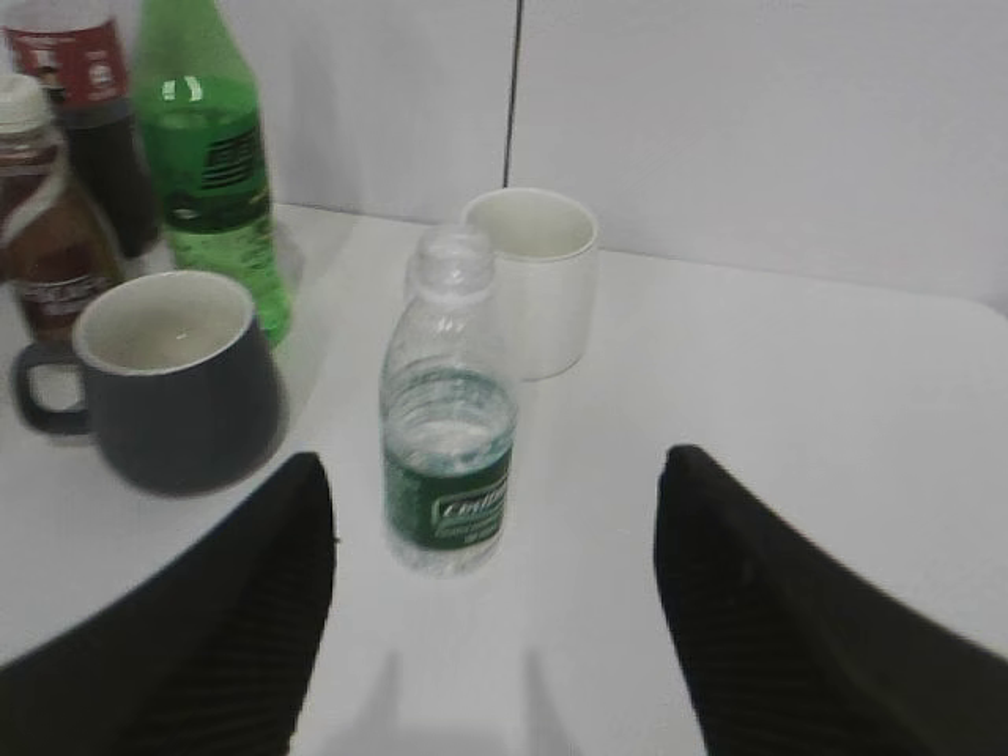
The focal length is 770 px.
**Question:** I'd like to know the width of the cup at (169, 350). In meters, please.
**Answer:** Around 0.120 meters

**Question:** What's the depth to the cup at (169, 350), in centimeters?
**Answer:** Around 39.4 centimeters

